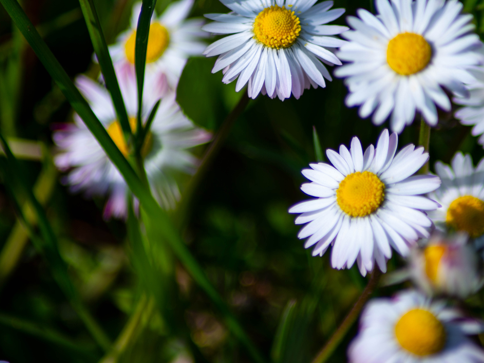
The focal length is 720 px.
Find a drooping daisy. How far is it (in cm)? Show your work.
Pixel: (154, 147)
Edge pixels: (57, 153), (209, 139)
Size in pixels = sqrt((209 - 57)**2 + (153 - 139)**2) = 153 px
Physical size ~ 2.9 cm
Depth = focal length * physical size / size in pixels = 720 * 2.9 / 153 = 13.6 cm
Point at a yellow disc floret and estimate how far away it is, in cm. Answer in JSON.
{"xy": [360, 194], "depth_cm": 9.8}
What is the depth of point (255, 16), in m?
0.11
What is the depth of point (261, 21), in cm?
10.5
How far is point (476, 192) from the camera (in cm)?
11.2
